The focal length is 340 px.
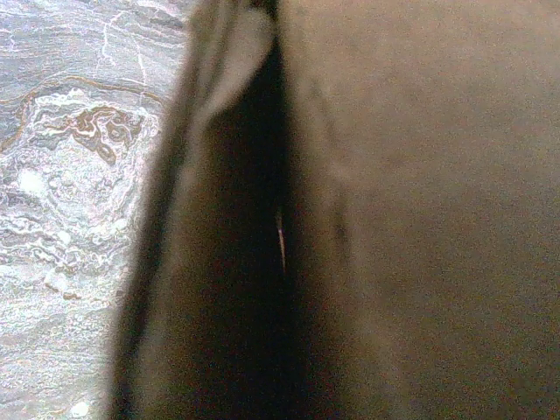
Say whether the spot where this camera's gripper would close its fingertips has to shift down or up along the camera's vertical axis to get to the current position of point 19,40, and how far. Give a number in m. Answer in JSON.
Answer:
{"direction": "up", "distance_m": 0.167}

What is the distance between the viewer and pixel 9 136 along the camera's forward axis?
0.254m

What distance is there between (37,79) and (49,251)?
0.135m

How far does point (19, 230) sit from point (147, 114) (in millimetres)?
133

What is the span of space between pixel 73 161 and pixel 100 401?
185 mm

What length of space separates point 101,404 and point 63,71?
26.3 cm

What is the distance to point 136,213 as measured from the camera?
283 mm

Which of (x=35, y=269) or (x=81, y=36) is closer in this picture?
(x=35, y=269)

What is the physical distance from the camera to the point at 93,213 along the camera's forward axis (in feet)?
0.886

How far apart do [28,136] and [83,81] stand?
62 millimetres

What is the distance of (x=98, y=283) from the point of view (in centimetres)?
26.5

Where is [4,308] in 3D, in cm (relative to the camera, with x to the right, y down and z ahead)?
(-19.7, 6.9, 24.0)

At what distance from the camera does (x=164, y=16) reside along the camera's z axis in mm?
315

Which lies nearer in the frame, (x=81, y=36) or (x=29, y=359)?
(x=29, y=359)

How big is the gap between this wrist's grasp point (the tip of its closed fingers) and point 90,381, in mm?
237

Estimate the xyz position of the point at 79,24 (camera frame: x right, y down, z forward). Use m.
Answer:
(-0.171, -0.156, 0.284)

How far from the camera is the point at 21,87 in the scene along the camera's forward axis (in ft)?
0.856

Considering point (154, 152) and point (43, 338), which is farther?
point (154, 152)

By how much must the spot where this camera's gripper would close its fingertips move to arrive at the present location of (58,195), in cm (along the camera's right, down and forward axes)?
(-17.5, -4.7, 16.9)

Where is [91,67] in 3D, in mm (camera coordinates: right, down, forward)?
(-161, -119, 283)

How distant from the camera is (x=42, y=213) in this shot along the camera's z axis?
0.256 m

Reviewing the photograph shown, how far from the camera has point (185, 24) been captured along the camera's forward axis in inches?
12.69

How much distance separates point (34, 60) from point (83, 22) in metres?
0.052

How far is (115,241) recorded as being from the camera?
274mm
